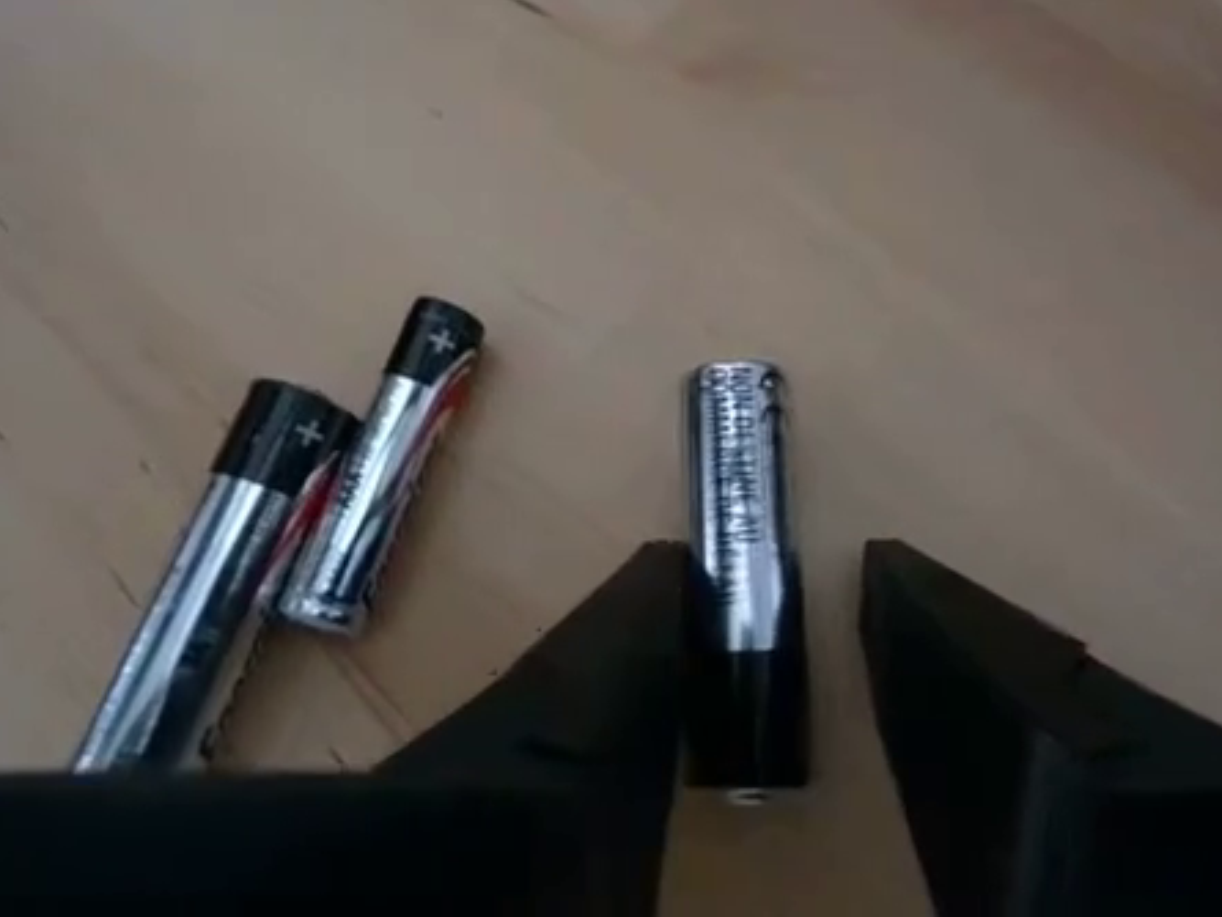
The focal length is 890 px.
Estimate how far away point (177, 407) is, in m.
0.12
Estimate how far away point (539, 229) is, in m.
0.12
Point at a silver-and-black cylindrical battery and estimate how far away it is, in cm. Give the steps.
Location: (193, 646)
Endpoints: (169, 568), (268, 615)
Size in the image = √((268 − 169)² + (615 − 568)²) = 110 px
True size ≈ 1.2 cm
Distance from the camera = focal length × true size ÷ size in the image = 890 × 1.2 ÷ 110 = 9.7 cm
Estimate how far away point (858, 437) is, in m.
0.11
